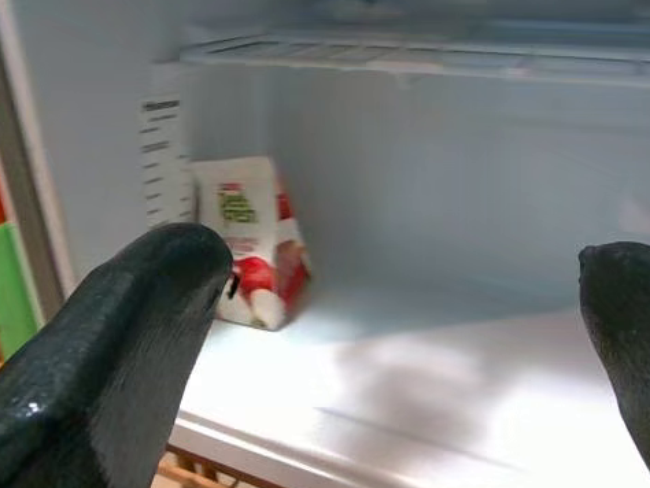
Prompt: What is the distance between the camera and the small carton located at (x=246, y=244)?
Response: roughly 385 mm

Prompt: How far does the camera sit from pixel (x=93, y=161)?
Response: roughly 327 mm

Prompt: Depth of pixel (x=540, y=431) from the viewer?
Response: roughly 309 mm

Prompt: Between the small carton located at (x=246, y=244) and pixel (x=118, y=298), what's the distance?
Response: roughly 314 mm

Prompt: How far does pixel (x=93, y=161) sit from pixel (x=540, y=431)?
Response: roughly 296 mm

